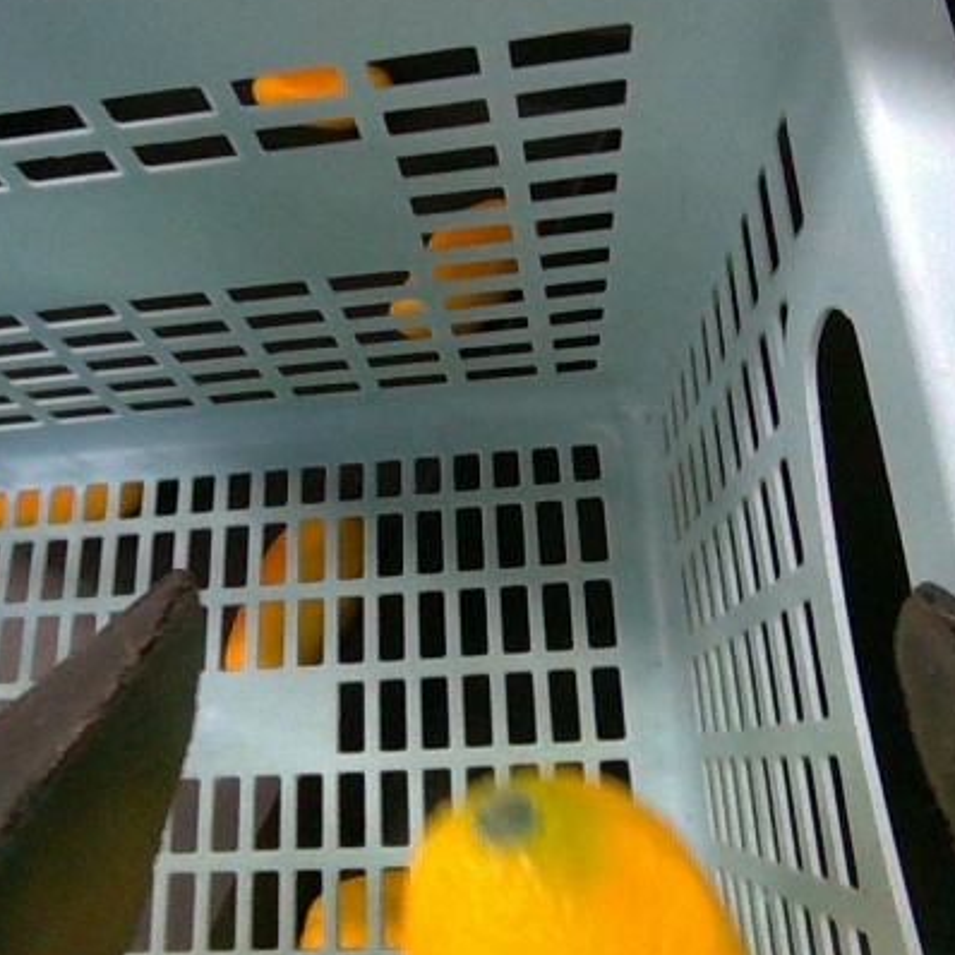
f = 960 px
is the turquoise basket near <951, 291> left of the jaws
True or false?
false
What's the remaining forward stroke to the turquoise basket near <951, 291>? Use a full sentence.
Moving straight along its axis, the tool tip reaches the level of the turquoise basket near <951, 291> after 0.050 m.
